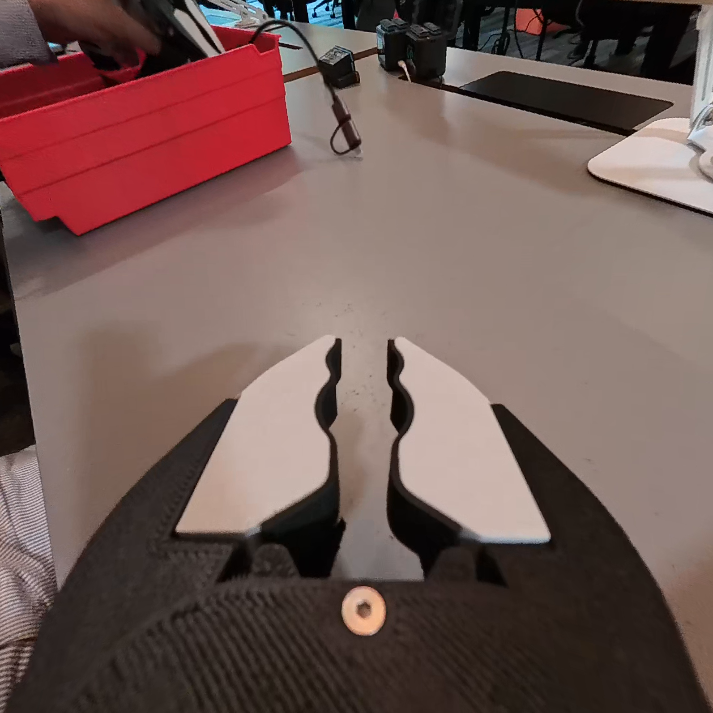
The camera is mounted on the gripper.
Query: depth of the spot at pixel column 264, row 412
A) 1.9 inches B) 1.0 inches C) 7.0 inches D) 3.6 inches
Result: D
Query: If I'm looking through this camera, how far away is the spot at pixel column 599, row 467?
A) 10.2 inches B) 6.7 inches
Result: B
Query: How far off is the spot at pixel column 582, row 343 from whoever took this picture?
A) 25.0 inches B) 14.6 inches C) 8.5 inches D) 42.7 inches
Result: C
